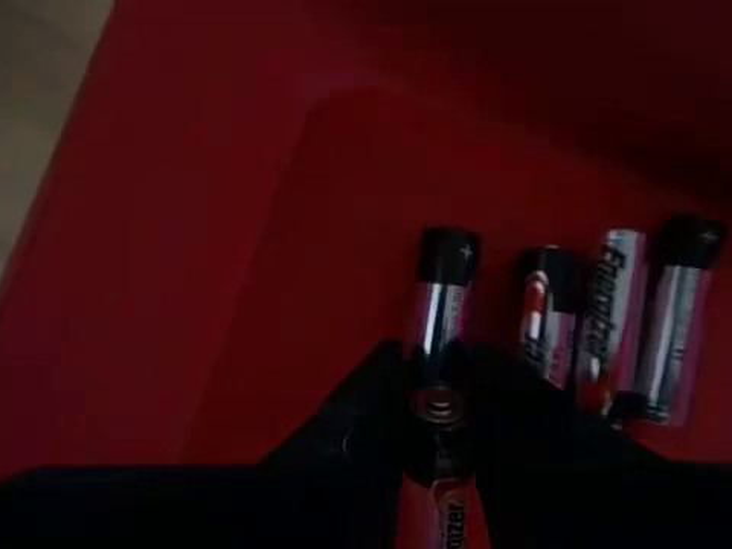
* **the red bin seen at 166,275 z distance from camera:** 12.2 centimetres
* **the red bin seen at 166,275 ↔ the surface at 600,203 distance:** 10.9 centimetres
* **the surface at 232,215 z distance from camera:** 12.3 centimetres
* **est. distance the surface at 362,49 to the surface at 232,215:** 5.3 centimetres
* **the surface at 319,389 camera depth:** 11.9 centimetres
* **the surface at 60,441 z distance from camera:** 11.7 centimetres
* **viewer distance to the surface at 362,49:** 12.4 centimetres
* **the surface at 514,327 depth (from camera):** 11.8 centimetres
